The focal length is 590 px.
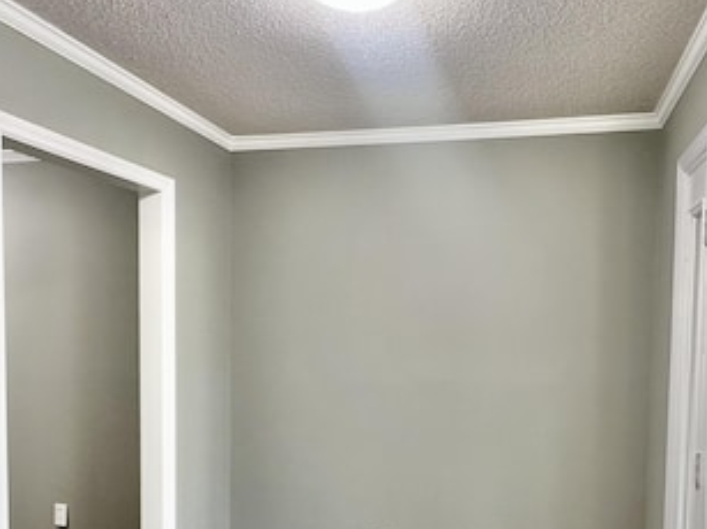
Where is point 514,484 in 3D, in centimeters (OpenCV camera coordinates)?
(78, 106, 263)

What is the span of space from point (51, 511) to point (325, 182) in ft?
8.05

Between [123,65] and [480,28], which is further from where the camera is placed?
[123,65]

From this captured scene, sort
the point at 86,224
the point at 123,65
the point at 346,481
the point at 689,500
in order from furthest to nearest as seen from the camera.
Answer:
the point at 86,224, the point at 346,481, the point at 123,65, the point at 689,500

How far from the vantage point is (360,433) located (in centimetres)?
290

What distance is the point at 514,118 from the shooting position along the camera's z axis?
2730mm

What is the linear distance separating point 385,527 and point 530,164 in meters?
1.90

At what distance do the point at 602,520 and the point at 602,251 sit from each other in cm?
125

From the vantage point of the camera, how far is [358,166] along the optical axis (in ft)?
9.96

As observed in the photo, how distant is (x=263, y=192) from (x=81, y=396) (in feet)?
5.04

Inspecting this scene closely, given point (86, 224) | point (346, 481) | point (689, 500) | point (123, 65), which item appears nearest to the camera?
point (689, 500)

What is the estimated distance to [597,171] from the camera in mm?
2678

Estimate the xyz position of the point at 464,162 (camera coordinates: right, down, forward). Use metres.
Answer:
(0.54, -0.46, 2.87)

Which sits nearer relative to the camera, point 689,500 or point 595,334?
point 689,500

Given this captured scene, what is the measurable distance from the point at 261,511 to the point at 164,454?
68 centimetres

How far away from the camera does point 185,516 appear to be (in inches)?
109

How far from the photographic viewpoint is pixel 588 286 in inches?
104

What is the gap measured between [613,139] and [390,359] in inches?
57.2

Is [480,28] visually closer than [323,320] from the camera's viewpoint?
Yes

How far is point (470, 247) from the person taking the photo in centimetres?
282

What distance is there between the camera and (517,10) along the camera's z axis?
1855 millimetres

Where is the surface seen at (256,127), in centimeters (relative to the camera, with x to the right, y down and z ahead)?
(-44, -63, 308)

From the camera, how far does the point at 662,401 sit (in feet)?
7.26
